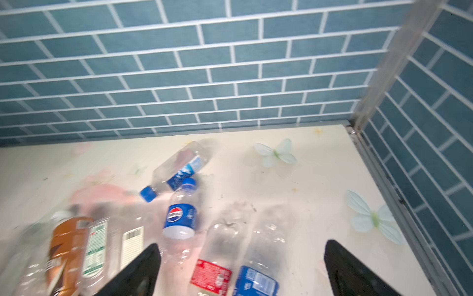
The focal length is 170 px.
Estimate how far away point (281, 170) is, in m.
0.418
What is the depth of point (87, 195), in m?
0.413
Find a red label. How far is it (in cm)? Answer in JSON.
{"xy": [211, 276], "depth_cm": 24.7}
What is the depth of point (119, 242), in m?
0.290
